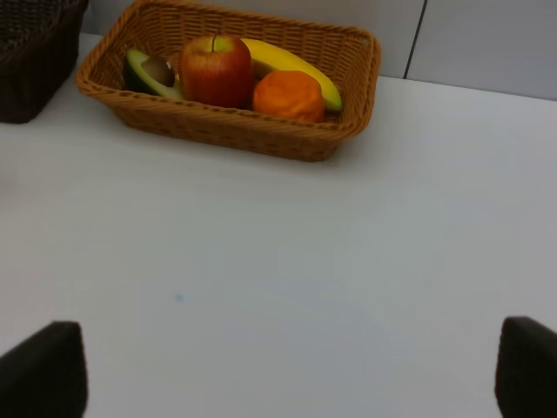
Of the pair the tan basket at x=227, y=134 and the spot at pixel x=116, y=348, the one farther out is the tan basket at x=227, y=134.
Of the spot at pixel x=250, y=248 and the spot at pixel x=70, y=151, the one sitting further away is the spot at pixel x=70, y=151.
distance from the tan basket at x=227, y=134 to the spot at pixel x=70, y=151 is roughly 16.7 cm
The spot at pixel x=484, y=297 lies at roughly 45.6 cm from the camera.
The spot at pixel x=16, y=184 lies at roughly 51.6 cm from the camera.
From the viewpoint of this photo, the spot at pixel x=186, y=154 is 55.9 cm away.
